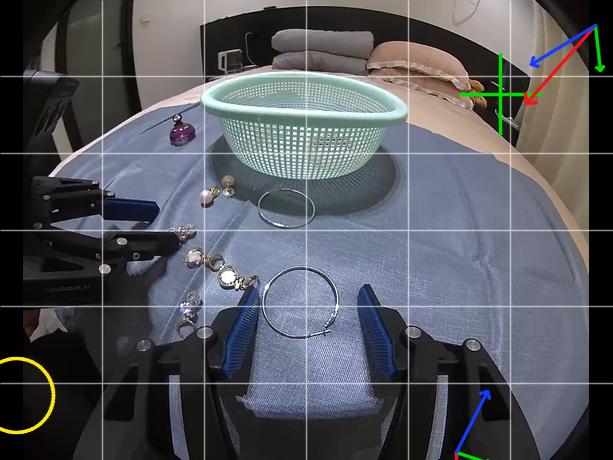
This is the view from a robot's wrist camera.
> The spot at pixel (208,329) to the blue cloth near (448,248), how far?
17.2 cm
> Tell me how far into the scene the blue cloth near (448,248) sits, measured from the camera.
14.8 cm
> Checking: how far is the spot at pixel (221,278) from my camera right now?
12.3 cm
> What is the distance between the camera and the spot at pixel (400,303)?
11.7 cm
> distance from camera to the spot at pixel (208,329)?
7.1 cm
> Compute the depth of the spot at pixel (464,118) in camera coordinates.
57.7 cm
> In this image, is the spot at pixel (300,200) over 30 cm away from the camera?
no
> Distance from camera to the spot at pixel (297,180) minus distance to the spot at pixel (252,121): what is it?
7.0 cm
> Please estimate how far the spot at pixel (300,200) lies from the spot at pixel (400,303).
11.0 cm
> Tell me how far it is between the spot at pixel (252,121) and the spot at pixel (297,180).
7.9 cm
